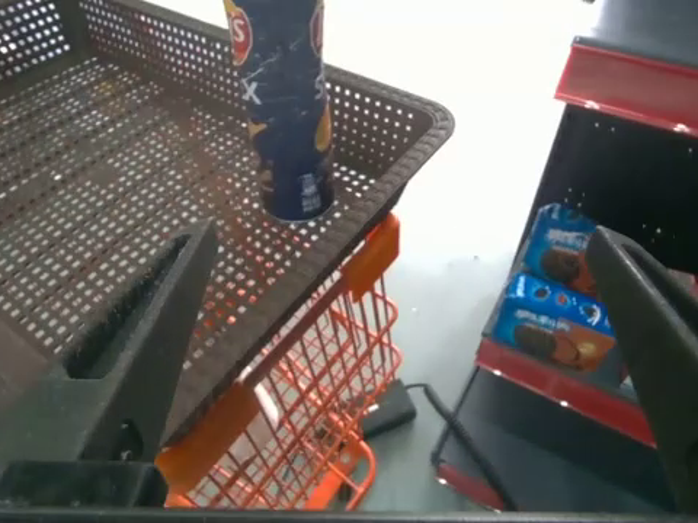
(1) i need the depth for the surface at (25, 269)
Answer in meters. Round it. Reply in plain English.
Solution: The surface at (25, 269) sits 0.38 meters from the camera.
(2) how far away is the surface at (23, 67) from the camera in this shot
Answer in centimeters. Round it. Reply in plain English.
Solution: The distance between the lens and the surface at (23, 67) is 56 centimeters.
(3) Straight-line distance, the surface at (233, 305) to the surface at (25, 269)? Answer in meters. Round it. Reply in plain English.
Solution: The distance from the surface at (233, 305) to the surface at (25, 269) is 0.17 meters.
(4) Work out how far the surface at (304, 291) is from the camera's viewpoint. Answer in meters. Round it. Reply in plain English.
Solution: Relative to the camera, the surface at (304, 291) sits at a depth of 0.29 meters.
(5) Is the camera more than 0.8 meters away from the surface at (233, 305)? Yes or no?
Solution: No.
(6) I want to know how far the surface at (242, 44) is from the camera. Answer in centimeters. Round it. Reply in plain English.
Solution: Looking through the camera, the surface at (242, 44) is about 30 centimeters away.
